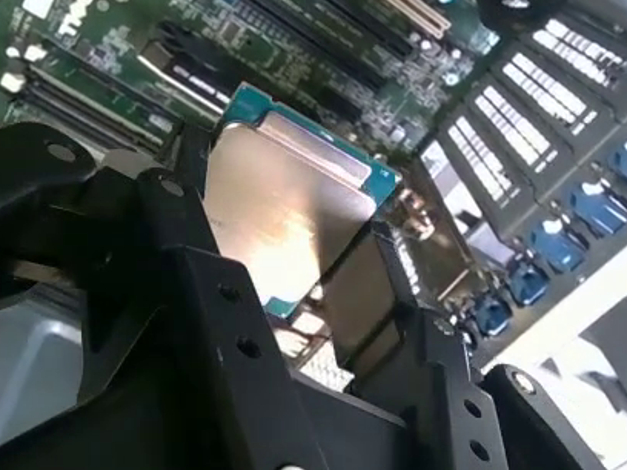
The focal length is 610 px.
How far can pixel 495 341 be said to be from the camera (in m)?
0.256

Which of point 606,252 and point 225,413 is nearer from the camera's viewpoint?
point 225,413

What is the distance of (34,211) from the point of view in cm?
9.5

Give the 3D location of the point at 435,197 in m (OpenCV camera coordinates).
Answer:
(0.061, -0.019, 0.313)

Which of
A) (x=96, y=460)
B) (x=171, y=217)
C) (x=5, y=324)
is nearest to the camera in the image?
(x=96, y=460)

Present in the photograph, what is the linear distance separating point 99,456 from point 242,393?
0.056 feet

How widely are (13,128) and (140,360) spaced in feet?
0.154

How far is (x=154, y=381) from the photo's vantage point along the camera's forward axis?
7.6cm

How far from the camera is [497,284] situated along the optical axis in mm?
265

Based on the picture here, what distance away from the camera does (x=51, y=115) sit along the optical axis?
1.045 ft

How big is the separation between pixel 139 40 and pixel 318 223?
0.660 feet

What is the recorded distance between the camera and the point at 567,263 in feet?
0.792

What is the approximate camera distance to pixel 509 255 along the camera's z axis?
260mm

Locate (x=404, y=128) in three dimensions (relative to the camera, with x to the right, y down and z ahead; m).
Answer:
(0.050, -0.060, 0.343)

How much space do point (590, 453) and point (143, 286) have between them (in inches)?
3.13

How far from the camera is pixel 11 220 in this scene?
0.090 metres

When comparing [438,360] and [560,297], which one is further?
[560,297]

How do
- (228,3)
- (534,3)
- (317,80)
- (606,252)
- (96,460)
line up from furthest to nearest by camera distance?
1. (317,80)
2. (228,3)
3. (534,3)
4. (606,252)
5. (96,460)

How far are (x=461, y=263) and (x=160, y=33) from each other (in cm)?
16.5

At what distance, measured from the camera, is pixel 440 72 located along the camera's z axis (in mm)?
327

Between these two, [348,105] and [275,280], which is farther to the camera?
[348,105]

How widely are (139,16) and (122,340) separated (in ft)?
0.807

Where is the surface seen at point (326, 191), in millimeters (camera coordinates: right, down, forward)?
(3, -11, 146)
